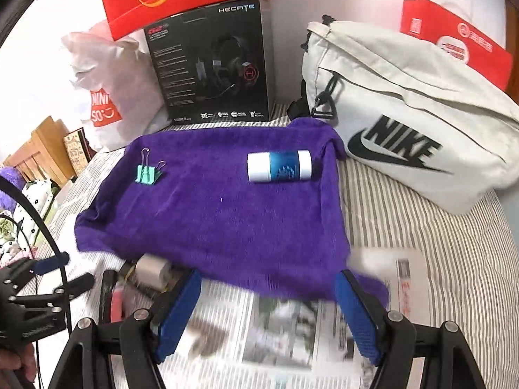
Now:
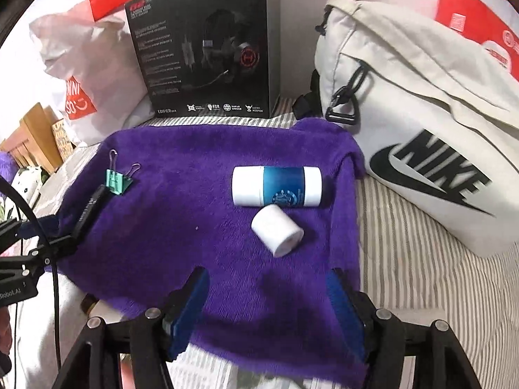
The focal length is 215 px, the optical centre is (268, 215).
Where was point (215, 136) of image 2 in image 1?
[230, 135]
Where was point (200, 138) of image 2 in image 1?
[217, 137]
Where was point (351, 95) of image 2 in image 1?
[328, 97]
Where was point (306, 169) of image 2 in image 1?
[299, 152]
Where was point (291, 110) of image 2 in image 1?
[286, 113]
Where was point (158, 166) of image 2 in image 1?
[182, 161]
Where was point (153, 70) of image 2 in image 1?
[171, 84]
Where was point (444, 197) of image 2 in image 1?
[407, 164]
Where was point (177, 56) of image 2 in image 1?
[191, 73]
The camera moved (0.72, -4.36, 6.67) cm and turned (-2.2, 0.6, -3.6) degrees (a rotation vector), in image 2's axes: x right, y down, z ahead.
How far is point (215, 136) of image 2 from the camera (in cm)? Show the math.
Same point in image 1: (230, 135)
Lens distortion: too large to triangulate
Depth by eye: about 23.0 cm
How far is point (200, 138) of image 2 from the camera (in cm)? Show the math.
Same point in image 1: (217, 137)
Lens distortion: too large to triangulate
Depth by eye: about 23.4 cm
